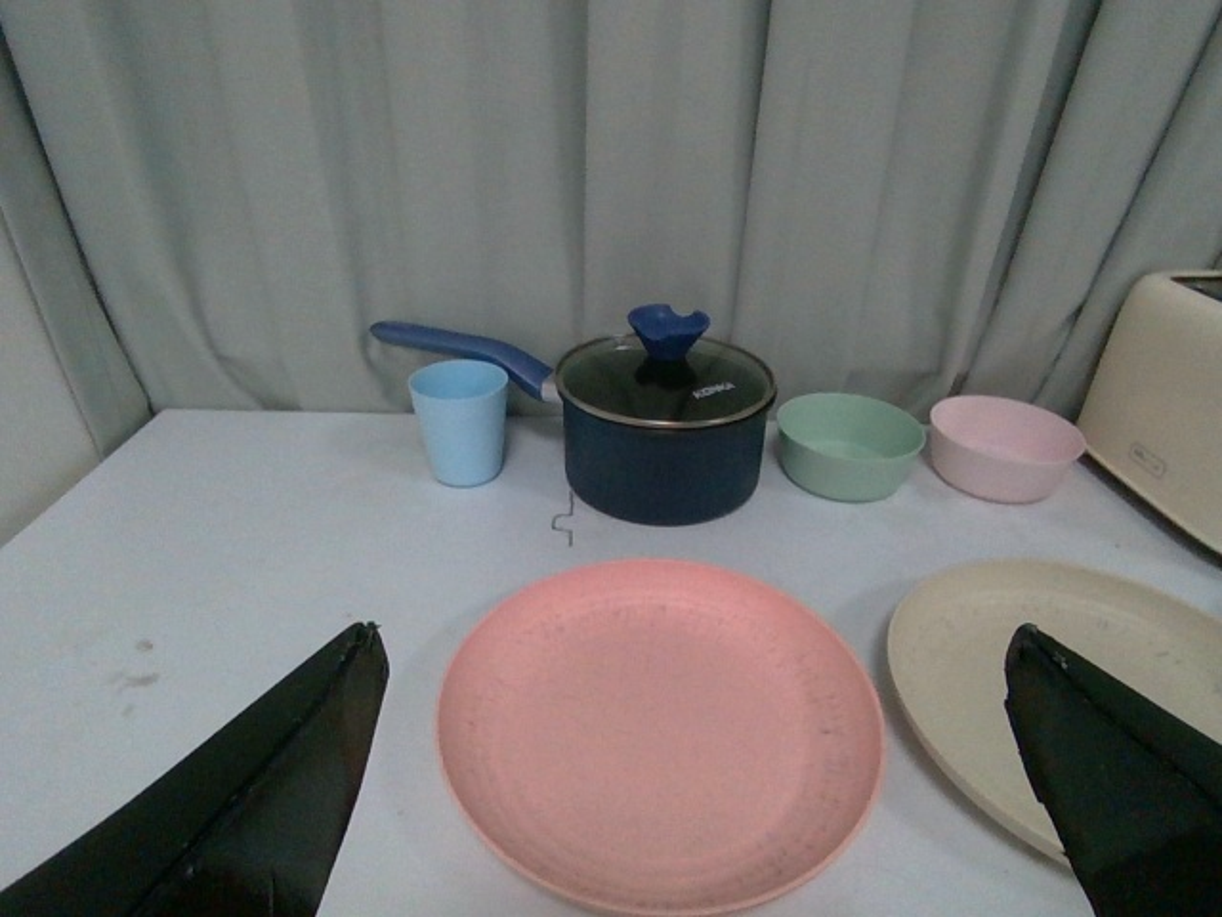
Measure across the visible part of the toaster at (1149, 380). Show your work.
Real size ≈ 18.3 cm
Opposite edges: (1149, 276), (1149, 505)
Apparent size = 505 - 276 = 229 px
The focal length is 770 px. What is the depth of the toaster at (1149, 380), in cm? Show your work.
Depth = focal length * real size / apparent size = 770 * 18.3 / 229 = 61.5 cm
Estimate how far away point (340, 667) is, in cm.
8.7
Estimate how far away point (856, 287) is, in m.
0.62
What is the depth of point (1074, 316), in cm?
65.1
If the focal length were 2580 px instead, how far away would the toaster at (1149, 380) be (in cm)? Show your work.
Depth = focal length * real size / apparent size = 2580 * 18.3 / 229 = 206.2 cm
